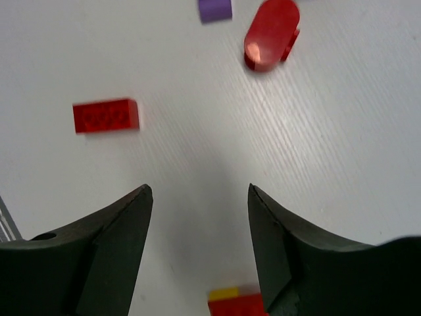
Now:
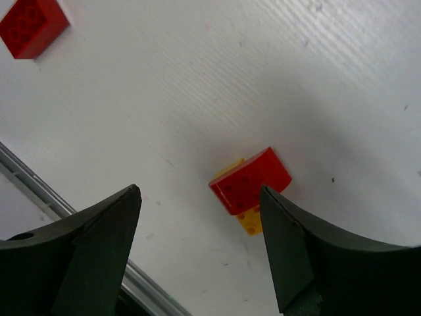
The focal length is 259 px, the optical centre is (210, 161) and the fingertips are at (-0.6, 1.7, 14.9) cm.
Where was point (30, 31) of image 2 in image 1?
[106, 123]
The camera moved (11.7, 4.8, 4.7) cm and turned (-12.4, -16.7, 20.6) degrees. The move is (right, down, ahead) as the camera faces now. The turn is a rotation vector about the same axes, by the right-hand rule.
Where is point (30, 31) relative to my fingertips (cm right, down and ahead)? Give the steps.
Same point in image 1: (106, 123)
Lens distortion: small
With the camera's turn undone = (106, 123) rotated by (12.4, 16.7, -20.6) degrees = (167, 95)
Parallax in x = 167 - 30 = 137 px
Pixels from centre = 167 - 210 = -43 px
Depth = (focal length * move right - pixels from centre * move ahead) / parallax = (259 * 11.7 - (-43) * 4.7) / 137 = (3030.3 - (-202.1)) / 137 = 3232.4 / 137 = 23.6 cm
Right of the camera ≈ -16.7 cm
Down from the camera ≈ -12.1 cm
Offset = (right, down, depth) - fingertips = (-16.7, -12.1, 23.6) - (-0.6, 1.7, 14.9) = (-16.1, -13.8, 8.7) cm
Is that point where the fingertips would close? no
